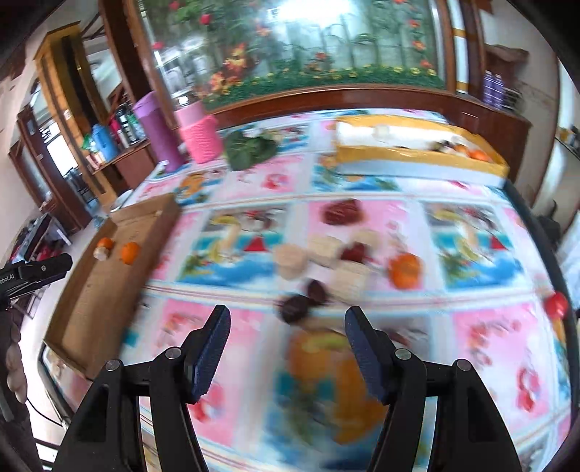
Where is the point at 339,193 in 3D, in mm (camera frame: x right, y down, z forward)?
(70, -74, 281)

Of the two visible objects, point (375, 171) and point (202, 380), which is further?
point (375, 171)

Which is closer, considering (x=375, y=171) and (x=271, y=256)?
(x=271, y=256)

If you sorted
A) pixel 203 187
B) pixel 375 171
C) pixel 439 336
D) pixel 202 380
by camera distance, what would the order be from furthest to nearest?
pixel 203 187
pixel 375 171
pixel 439 336
pixel 202 380

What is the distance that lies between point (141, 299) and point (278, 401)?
0.685ft

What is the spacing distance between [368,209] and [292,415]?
0.228 m

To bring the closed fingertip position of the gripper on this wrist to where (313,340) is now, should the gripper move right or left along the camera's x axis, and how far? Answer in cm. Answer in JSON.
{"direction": "right", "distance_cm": 2.0}

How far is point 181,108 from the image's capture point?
36.6 cm

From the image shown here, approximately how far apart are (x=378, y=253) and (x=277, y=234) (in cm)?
11.4

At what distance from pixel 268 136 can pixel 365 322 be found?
0.418 metres

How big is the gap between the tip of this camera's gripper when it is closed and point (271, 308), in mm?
70

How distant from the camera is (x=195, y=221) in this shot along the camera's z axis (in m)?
0.312

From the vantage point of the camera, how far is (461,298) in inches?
6.05

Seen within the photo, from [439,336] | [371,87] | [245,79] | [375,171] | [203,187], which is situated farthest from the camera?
[245,79]

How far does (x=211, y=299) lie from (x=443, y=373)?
20.7cm

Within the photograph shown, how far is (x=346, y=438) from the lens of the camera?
110mm

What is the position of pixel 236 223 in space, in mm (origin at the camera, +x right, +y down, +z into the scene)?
(-65, -36, 286)

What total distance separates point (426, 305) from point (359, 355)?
112 mm

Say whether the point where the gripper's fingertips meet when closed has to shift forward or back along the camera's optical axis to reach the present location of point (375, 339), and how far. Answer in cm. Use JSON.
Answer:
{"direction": "back", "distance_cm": 4.1}

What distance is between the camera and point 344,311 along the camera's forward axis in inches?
7.05

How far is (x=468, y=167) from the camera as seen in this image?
0.739 feet

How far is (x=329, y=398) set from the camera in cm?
13.4

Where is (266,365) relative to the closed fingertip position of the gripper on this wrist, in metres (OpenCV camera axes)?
(-0.017, 0.056, 0.032)

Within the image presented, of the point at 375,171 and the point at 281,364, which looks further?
the point at 375,171

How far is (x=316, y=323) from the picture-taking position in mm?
177

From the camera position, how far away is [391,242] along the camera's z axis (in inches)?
8.42

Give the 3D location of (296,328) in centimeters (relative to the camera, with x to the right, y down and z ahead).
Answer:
(0.8, 6.5, 17.9)
